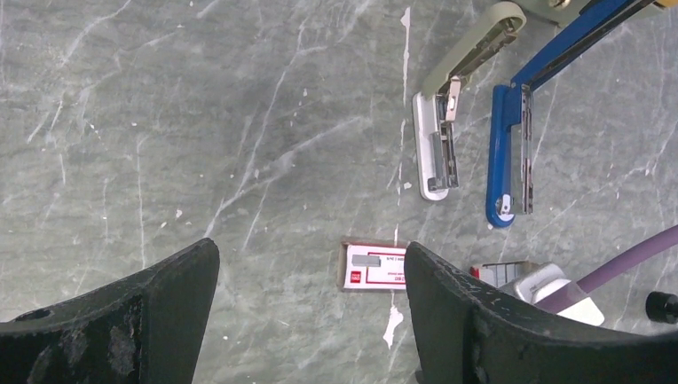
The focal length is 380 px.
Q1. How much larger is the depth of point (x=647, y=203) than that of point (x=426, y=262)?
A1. About 41.8 cm

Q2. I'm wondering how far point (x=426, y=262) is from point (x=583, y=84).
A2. About 49.2 cm

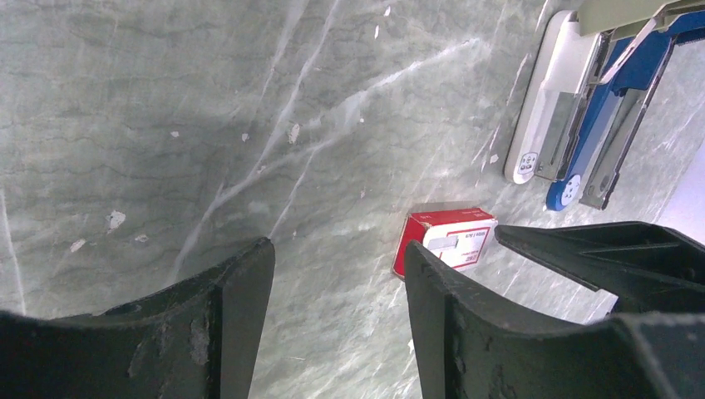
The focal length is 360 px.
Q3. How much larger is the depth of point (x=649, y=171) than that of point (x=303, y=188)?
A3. About 31.1 cm

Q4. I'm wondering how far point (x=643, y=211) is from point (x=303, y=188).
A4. About 59.4 cm

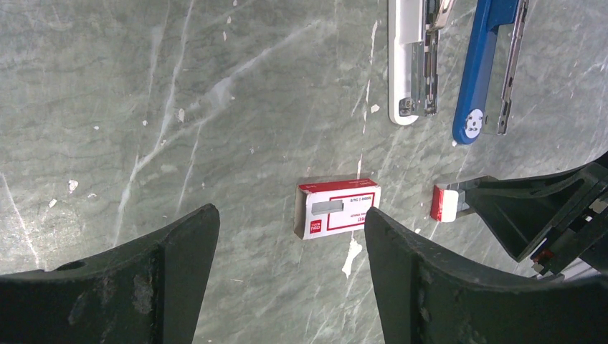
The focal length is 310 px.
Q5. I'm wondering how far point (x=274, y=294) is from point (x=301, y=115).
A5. About 14.3 cm

